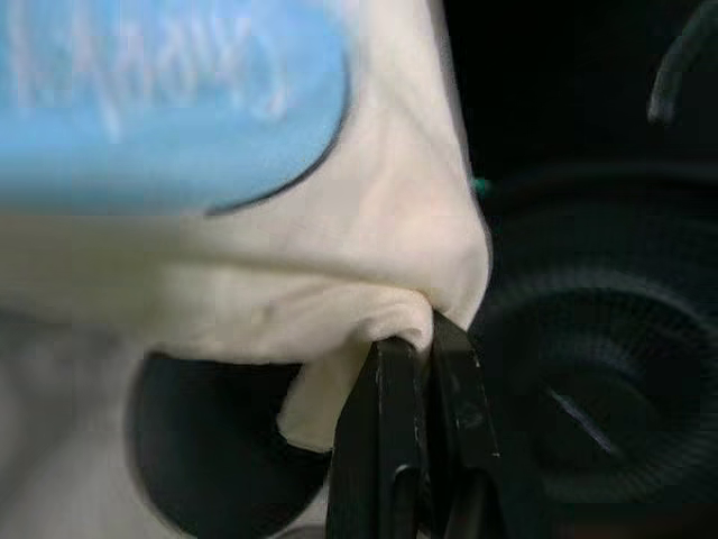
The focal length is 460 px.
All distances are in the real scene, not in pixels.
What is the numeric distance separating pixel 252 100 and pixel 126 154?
0.074ft

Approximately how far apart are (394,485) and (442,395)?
0.017 meters

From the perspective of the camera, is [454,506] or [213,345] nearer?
[454,506]

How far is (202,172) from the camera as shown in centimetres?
7.5

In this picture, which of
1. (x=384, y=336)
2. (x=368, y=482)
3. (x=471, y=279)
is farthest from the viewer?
(x=471, y=279)

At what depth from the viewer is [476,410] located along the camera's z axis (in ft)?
0.237

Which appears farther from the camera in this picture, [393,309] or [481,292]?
[481,292]

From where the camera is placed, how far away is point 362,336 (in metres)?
0.087

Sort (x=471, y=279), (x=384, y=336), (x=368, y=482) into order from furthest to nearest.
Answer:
1. (x=471, y=279)
2. (x=384, y=336)
3. (x=368, y=482)

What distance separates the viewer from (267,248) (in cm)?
8.2

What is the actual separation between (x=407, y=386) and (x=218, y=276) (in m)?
0.040

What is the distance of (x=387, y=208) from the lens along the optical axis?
92 mm

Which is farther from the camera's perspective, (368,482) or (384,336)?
(384,336)

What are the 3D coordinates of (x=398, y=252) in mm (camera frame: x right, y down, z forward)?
(8, -2, 92)

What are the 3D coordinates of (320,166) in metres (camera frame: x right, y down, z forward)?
(-0.007, -0.018, 0.083)

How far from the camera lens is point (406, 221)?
0.309ft

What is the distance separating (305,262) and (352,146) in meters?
0.024

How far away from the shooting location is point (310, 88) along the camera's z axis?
8.3 centimetres

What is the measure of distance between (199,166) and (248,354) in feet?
0.133

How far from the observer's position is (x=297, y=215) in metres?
0.082

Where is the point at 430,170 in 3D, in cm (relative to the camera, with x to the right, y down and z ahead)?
(1.6, -2.1, 10.2)

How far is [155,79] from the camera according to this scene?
75mm
